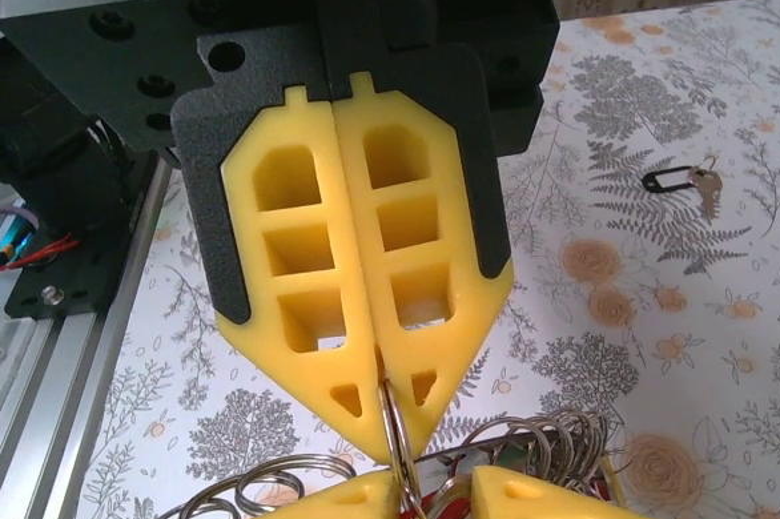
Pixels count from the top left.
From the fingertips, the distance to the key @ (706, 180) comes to 15.6 in.
